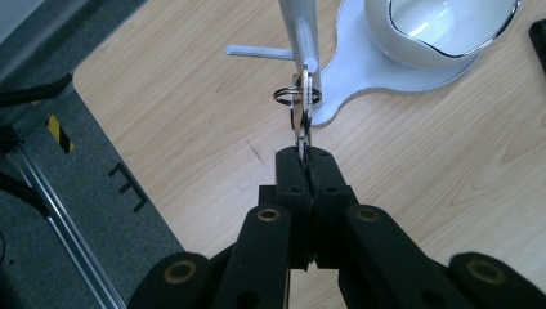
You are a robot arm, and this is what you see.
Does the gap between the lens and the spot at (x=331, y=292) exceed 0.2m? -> Yes.
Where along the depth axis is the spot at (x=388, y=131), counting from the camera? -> 0.324m.
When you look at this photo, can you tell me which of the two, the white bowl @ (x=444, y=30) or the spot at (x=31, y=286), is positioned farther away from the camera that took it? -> The spot at (x=31, y=286).
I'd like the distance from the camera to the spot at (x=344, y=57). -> 0.331m.
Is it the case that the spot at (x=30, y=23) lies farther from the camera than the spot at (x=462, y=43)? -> Yes.
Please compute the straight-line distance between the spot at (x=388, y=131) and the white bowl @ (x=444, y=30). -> 0.130m.
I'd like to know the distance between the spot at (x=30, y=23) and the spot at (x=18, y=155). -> 0.581m.
